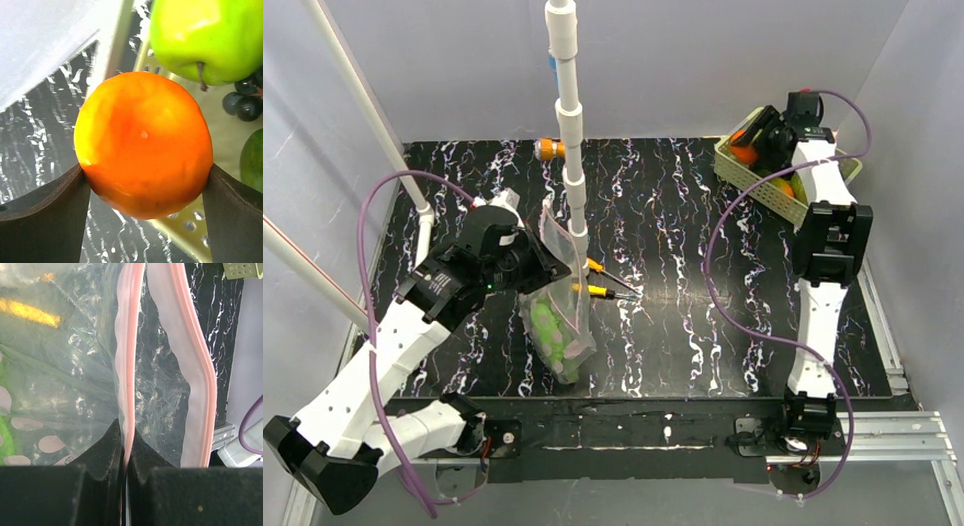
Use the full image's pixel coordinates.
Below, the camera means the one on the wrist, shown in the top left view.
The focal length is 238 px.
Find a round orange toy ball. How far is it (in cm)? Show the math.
Pixel: (142, 142)
Edge pixels: (112, 77), (175, 212)
Apparent size = sqrt((175 - 112)^2 + (212 - 77)^2) = 149 px
True size ≈ 7.7 cm
Depth = focal length * true size / apparent size = 238 * 7.7 / 149 = 12.3 cm
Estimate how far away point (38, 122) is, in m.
0.369
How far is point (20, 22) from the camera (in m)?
0.225
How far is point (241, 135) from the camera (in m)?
0.189
